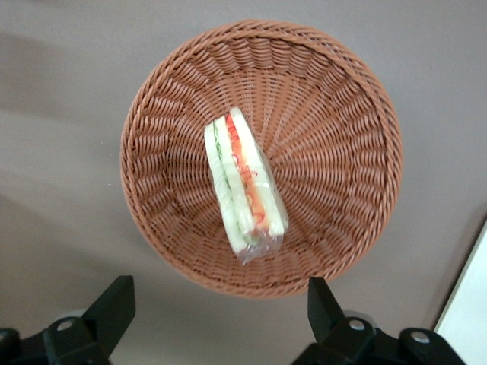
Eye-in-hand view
<question>With respect to the gripper, is the basket at (318,110) located on the left or on the right?
A: left
B: right</question>
<answer>B</answer>
<question>How far forward along the approach axis does the basket at (318,110) sit relative to the gripper's fingertips?
A: 7.2 in
B: 3.7 in</question>
<answer>A</answer>
<question>Does the robot need to move its hand up or down, as its camera sees things, to point at the basket at (318,110)?
A: down
B: up</question>
<answer>B</answer>
